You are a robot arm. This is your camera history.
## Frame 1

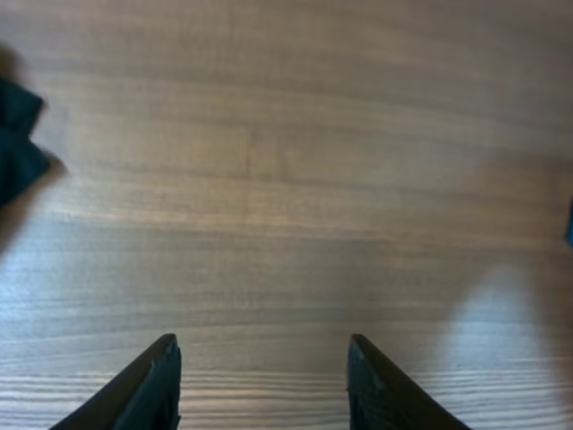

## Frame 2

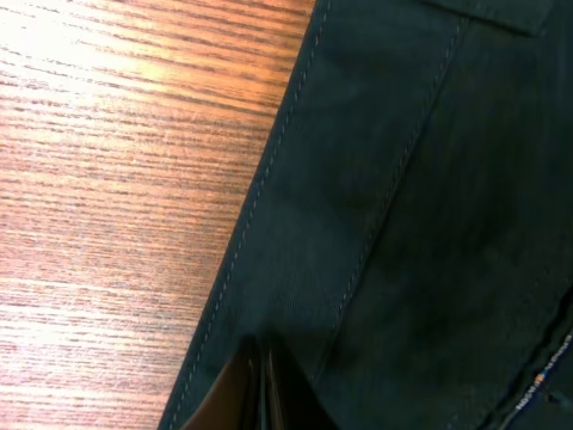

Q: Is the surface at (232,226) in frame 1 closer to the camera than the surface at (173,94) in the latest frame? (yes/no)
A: no
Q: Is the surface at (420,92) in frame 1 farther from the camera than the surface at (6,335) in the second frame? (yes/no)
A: yes
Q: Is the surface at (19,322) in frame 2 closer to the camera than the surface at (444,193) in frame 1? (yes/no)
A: yes
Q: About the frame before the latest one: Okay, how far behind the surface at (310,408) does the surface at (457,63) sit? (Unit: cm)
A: 13.1
